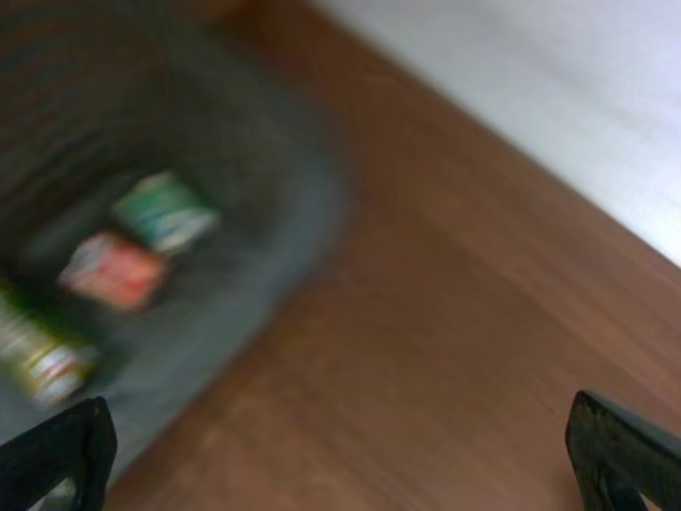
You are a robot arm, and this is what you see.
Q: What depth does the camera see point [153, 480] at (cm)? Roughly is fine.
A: 44 centimeters
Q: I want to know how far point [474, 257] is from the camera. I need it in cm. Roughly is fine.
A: 53 centimeters
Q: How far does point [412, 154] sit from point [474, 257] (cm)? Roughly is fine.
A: 15 centimeters
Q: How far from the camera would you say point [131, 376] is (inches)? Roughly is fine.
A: 17 inches
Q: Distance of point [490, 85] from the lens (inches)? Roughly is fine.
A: 22 inches
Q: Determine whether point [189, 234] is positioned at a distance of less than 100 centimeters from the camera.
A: yes
